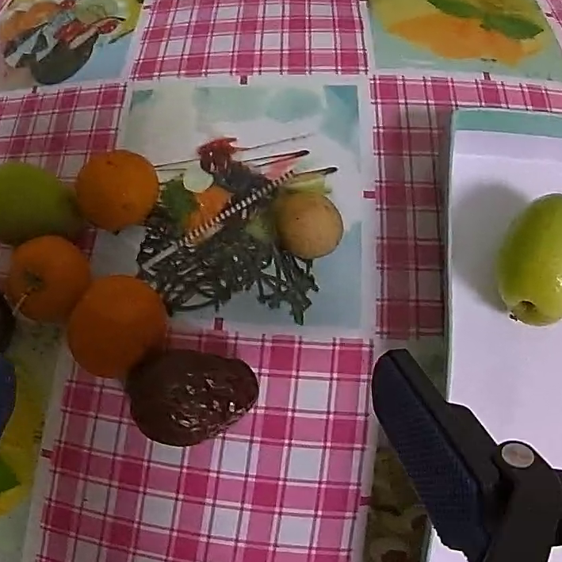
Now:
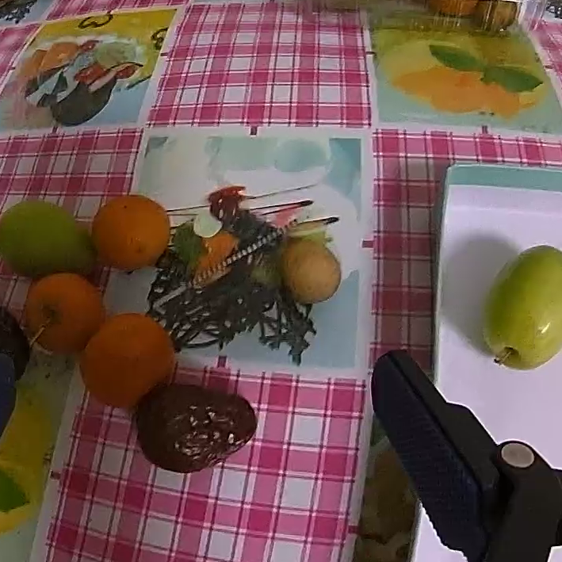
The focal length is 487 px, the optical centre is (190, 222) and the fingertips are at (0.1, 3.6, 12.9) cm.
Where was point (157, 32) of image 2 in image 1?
out of view
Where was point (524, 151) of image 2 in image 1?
[528, 97]
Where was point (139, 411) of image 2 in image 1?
[132, 381]
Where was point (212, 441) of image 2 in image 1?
[211, 410]
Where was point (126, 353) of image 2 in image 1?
[116, 319]
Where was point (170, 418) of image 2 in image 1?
[166, 388]
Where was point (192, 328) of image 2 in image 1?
[185, 289]
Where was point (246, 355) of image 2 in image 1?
[245, 316]
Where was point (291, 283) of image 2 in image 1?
[289, 237]
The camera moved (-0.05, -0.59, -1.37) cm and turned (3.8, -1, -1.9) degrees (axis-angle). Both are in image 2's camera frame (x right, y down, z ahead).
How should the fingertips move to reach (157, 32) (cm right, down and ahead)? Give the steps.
In image 1: out of view, so can't triangulate
Depth ~ 31.3 cm
Right of the camera ~ -2.2 cm
Down from the camera ~ -12.9 cm
Offset = (right, down, depth) - fingertips = (-2.2, -12.9, 31.3) - (0.1, 3.6, 12.9) = (-2.3, -16.5, 18.4) cm
Between the fingers? no
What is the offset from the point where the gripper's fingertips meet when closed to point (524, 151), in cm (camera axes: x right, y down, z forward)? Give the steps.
In image 1: (528, 97)
Lens distortion: too large to triangulate
Depth ~ 20.2 cm
Right of the camera ~ 16.9 cm
Down from the camera ~ -3.6 cm
Offset = (right, down, depth) - fingertips = (16.9, -3.6, 20.2) - (0.1, 3.6, 12.9) = (16.8, -7.2, 7.3) cm
Between the fingers? no
